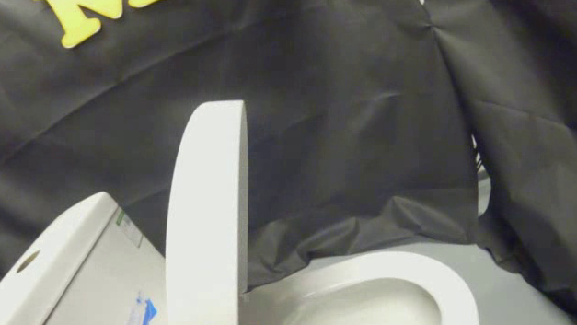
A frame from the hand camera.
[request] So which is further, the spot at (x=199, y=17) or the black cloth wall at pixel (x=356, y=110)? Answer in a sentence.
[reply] The black cloth wall at pixel (x=356, y=110) is more distant.
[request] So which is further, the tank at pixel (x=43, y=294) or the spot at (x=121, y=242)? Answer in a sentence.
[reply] The spot at (x=121, y=242) is more distant.
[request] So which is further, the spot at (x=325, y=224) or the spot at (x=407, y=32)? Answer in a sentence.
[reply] The spot at (x=325, y=224) is more distant.
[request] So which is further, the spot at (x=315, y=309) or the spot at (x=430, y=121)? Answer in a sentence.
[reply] The spot at (x=430, y=121) is more distant.
